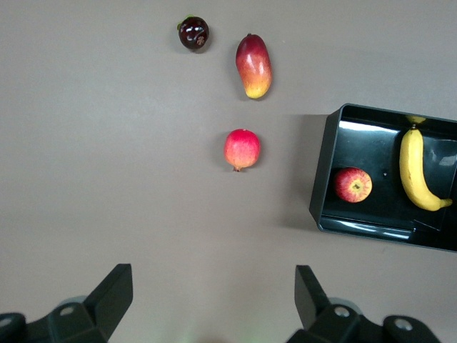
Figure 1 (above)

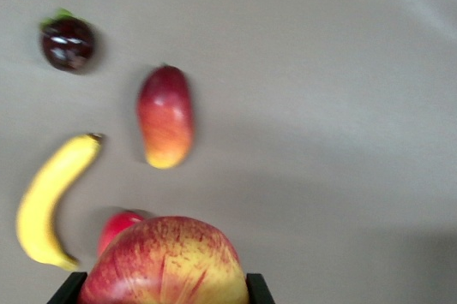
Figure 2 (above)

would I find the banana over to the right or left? left
